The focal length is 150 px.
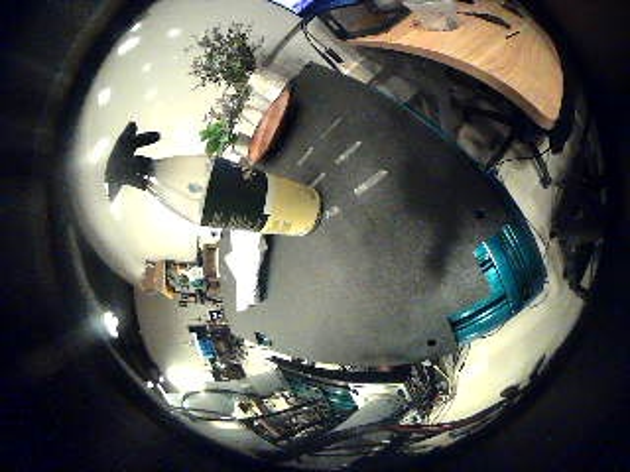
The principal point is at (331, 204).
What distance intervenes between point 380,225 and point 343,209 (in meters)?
0.056

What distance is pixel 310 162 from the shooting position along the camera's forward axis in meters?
0.273

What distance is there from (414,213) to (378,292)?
96mm

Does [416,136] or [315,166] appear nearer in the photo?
[416,136]

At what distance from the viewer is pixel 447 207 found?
0.401 feet

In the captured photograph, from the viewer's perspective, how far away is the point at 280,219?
171mm

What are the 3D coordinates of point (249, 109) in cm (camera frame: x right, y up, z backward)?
(-34.7, 36.3, -46.9)

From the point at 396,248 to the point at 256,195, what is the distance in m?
0.160

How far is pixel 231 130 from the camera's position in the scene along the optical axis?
1.534 ft

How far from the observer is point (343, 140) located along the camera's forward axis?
0.749 ft

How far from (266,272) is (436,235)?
34.1cm

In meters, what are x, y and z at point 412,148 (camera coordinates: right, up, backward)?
(0.089, 0.061, -0.156)

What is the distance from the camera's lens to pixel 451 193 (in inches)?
4.78

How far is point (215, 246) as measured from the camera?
1.347 m

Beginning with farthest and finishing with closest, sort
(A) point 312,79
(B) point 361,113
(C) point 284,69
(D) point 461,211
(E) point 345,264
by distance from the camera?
(C) point 284,69, (A) point 312,79, (B) point 361,113, (E) point 345,264, (D) point 461,211

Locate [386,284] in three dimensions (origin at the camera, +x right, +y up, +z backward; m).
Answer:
(0.055, -0.092, -0.144)

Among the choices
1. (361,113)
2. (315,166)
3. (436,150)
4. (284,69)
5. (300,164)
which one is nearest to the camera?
(436,150)

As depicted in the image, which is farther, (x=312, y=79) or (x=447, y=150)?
(x=312, y=79)

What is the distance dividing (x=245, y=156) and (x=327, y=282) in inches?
25.14

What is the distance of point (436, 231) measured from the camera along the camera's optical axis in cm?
12.6

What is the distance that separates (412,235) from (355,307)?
0.114 meters

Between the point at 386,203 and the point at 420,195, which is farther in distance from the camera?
the point at 386,203

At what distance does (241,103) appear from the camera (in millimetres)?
444
